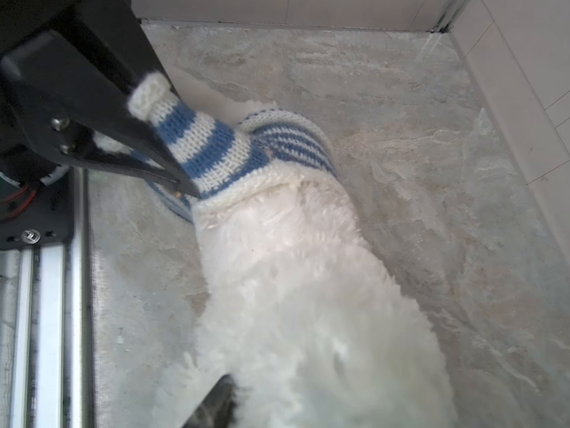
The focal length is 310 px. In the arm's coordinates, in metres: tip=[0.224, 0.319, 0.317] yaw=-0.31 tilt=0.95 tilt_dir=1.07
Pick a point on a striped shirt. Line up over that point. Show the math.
Striped shirt: at (216, 152)
Where the gripper would land: (242, 384)
Gap right in the picture: about -0.037 m
Gap up in the picture: about 0.079 m
Picture right, in the arm's axes = (cos(yaw), sin(yaw)) = (cos(-0.31), sin(-0.31)) = (0.952, -0.305)
Picture up, in the arm's axes = (-sin(yaw), cos(yaw)) = (0.305, 0.952)
Move = gap right * picture right + gap up * picture up = -0.037 * (0.952, -0.305) + 0.079 * (0.305, 0.952) = (-0.011, 0.086) m
New position = tip + move = (0.224, 0.319) + (-0.011, 0.086) = (0.213, 0.405) m
Length of the move = sqrt((-0.011)^2 + 0.086^2) = 0.087 m
Lined up before the move (within 0.02 m)? 0.087 >= 0.02, so no
